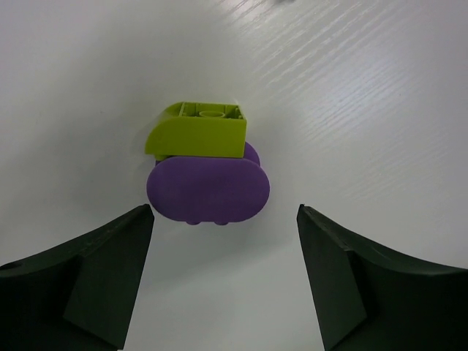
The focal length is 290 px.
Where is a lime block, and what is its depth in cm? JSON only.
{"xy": [198, 132], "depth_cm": 13.4}
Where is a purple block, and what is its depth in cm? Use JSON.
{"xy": [209, 192], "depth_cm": 14.8}
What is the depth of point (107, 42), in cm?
14.1
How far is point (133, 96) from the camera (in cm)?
15.4
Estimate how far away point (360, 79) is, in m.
0.160
